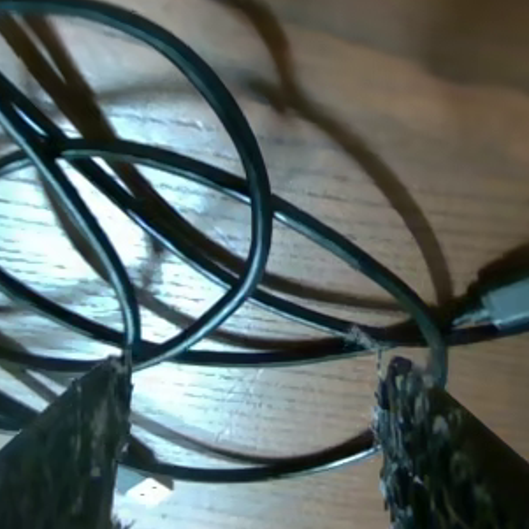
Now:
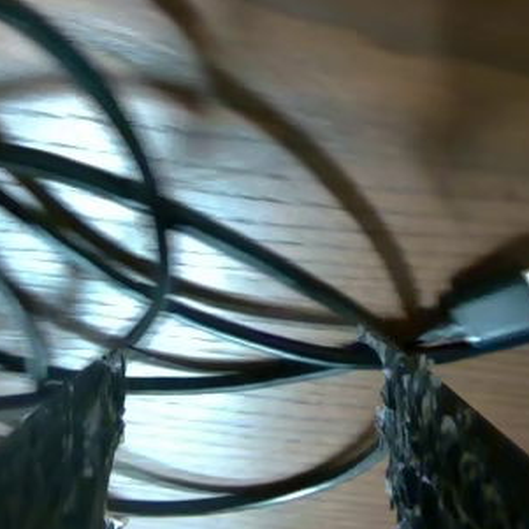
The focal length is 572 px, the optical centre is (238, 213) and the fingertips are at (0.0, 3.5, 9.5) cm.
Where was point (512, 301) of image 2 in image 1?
out of view
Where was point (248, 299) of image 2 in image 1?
[308, 285]
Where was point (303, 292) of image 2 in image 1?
[356, 279]
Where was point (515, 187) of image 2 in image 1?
out of view
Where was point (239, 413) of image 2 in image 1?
[285, 388]
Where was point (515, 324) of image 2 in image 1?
out of view
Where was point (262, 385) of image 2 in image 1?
[309, 362]
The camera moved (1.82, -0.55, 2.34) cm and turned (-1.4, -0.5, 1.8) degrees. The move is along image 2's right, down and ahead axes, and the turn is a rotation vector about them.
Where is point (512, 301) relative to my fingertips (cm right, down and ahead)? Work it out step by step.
Same point in image 1: out of view, so can't triangulate
Depth by eye ≈ 12.5 cm
Right of the camera = (x − centre x) × depth ÷ focal length = (512 − 238) × 12.5 ÷ 572 = 6.0 cm
Down from the camera = (y − centre y) × depth ÷ focal length = (301 − 213) × 12.5 ÷ 572 = 1.9 cm
Offset = (right, down, depth) − fingertips = (6.0, 1.9, 12.5) − (0.0, 3.5, 9.5) = (6.0, -1.6, 3.0) cm
Between the fingers? no
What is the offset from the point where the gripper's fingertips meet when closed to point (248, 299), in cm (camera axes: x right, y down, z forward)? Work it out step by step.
Same point in image 1: (308, 285)
Lens distortion: small
With the camera's turn undone = (308, 285) rotated by (1.4, 0.5, -1.8) degrees = (315, 269)
Disparity in x = 315 − 248 = 67 px
Pixels from centre = 315 − 238 = 77 px
Depth = (focal length × move right − pixels from centre × move ahead) ÷ disparity = (572 × 1.82 − 77 × 2.34) ÷ 67 = (1041.04 − 180.18) ÷ 67 = 860.86 ÷ 67 = 12.8 cm
Right of the camera = (x − centre x) × depth ÷ focal length = (248 − 238) × 12.8 ÷ 572 = 0.2 cm
Down from the camera = (y − centre y) × depth ÷ focal length = (299 − 213) × 12.8 ÷ 572 = 1.9 cm
Offset = (right, down, depth) − fingertips = (0.2, 1.9, 12.8) − (0.0, 3.5, 9.5) = (0.2, -1.6, 3.3) cm
Between the fingers? no
